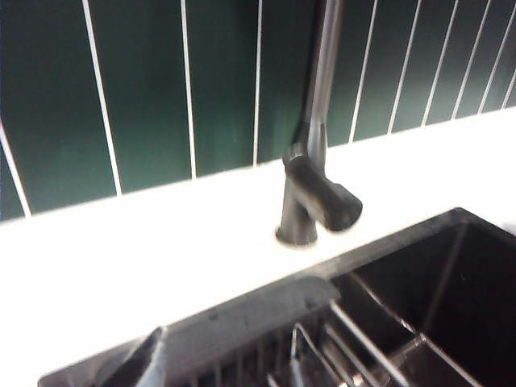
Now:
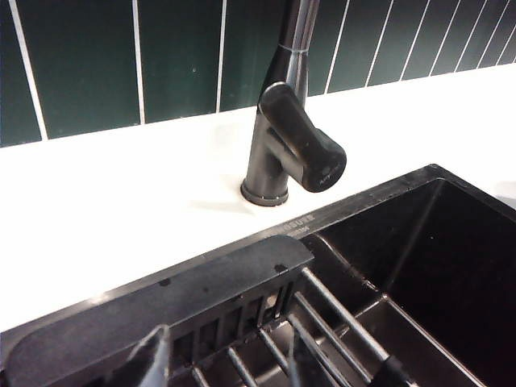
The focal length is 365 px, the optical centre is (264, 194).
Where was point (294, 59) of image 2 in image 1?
[313, 129]
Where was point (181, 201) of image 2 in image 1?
[224, 247]
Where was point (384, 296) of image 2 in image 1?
[422, 335]
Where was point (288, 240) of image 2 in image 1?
[318, 281]
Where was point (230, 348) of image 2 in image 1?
[270, 379]
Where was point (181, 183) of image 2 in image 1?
[224, 231]
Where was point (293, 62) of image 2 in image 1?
[312, 132]
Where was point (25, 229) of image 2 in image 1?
[101, 274]
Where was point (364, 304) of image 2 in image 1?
[402, 343]
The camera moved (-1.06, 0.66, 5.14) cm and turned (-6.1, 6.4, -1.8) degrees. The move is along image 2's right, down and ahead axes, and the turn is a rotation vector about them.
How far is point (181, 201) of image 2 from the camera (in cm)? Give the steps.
In image 1: (224, 247)
Lens distortion: small
Corrected for the turn = (224, 247) rotated by (6.1, -6.4, 1.8) degrees = (182, 206)
Parallax in y = 206 - 201 = 5 px, too small to triangulate
Depth by eye ~ 33.8 cm
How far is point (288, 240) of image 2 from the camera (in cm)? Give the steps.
In image 1: (318, 281)
Lens distortion: small
Corrected for the turn = (318, 281) rotated by (6.1, -6.4, 1.8) degrees = (274, 241)
Parallax in x = 274 - 288 = -14 px
Pixels from centre = 274 - 264 = 10 px
Depth = (focal length * move right - pixels from centre * move ahead) / parallax = (365 * (-1.06) - 10 * 5.14) / (-14) = (-386.9 - 51.4) / (-14) = -438.3 / (-14) = 31.3 cm
